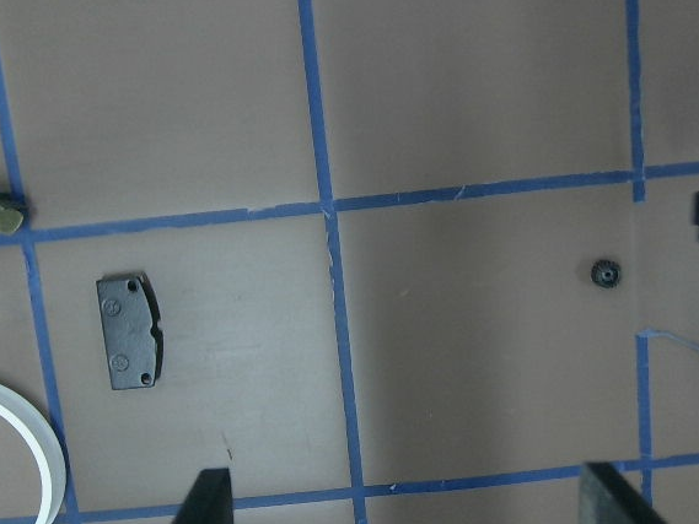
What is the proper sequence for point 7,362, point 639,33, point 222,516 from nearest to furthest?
1. point 222,516
2. point 639,33
3. point 7,362

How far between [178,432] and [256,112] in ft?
0.878

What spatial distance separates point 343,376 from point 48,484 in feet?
0.817

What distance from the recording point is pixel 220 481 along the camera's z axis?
13.5cm

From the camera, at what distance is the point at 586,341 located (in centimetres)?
45.8

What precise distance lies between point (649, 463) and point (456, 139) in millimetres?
313

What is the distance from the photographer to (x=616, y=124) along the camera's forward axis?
437 mm

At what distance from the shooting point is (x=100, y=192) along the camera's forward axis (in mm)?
449

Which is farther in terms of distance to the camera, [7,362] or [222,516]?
[7,362]

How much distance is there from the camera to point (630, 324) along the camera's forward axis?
45.5cm

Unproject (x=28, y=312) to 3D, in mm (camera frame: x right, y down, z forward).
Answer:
(-258, 41, 461)

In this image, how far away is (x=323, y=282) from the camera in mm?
455

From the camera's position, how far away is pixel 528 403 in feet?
1.523

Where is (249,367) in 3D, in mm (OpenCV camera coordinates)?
(-81, 86, 464)

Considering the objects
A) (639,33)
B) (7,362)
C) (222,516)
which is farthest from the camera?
(7,362)

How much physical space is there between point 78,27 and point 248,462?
36.6cm

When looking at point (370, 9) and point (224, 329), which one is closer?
point (370, 9)

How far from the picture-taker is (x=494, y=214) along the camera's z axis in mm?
446

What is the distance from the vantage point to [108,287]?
0.449 m

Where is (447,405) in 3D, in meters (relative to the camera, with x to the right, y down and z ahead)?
(0.081, 0.118, 0.466)

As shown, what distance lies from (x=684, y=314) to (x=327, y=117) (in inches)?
12.83

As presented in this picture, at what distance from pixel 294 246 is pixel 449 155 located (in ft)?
0.459

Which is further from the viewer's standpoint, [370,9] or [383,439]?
[383,439]
